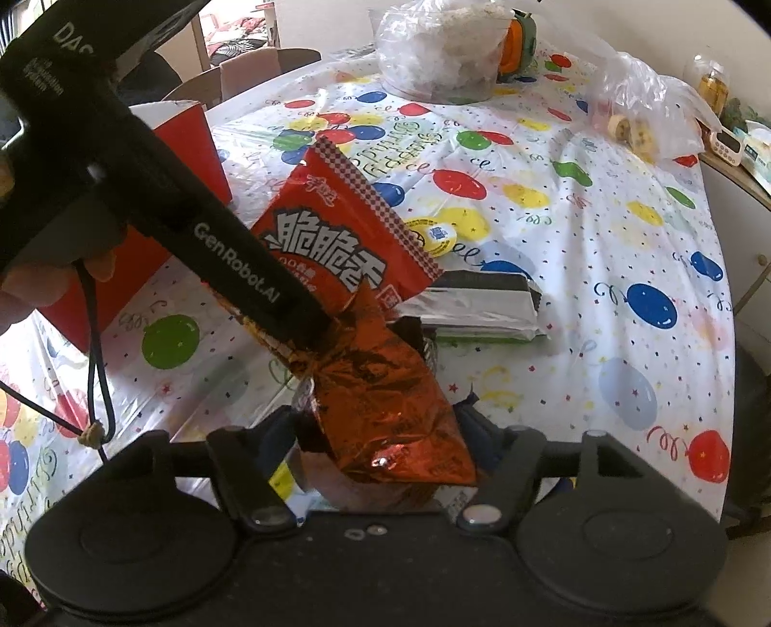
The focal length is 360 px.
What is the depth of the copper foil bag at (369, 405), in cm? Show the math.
Actual size ≈ 4.4 cm
Endpoints: (320, 428), (433, 376)
Apparent size = √((433 − 320)² + (428 − 376)²) = 124 px
Distance = focal length × actual size ÷ apparent size = 360 × 4.4 ÷ 124 = 12.8 cm
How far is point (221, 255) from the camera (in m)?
0.09
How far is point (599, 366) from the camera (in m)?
0.20
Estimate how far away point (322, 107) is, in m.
0.45
